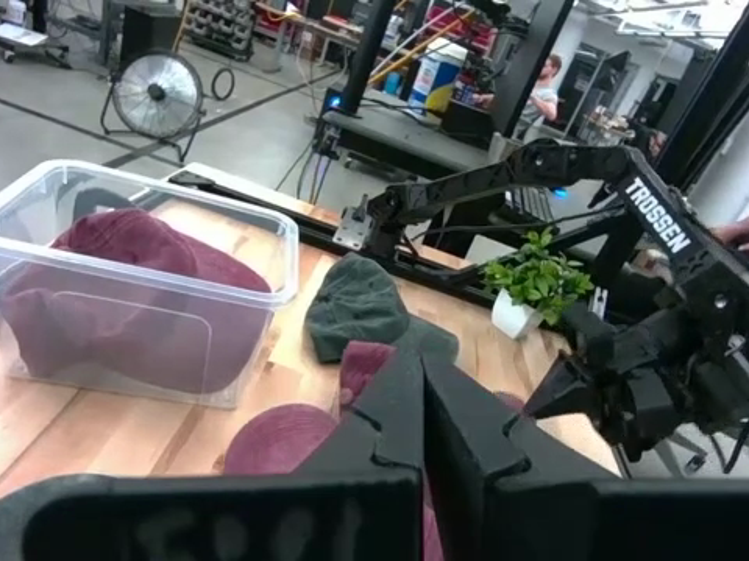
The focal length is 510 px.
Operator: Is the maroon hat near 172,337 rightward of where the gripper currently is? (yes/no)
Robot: no
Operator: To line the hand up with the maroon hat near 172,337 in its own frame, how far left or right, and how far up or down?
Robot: 18.7 cm to the left, 13.3 cm down
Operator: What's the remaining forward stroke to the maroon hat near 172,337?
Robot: 29.1 cm
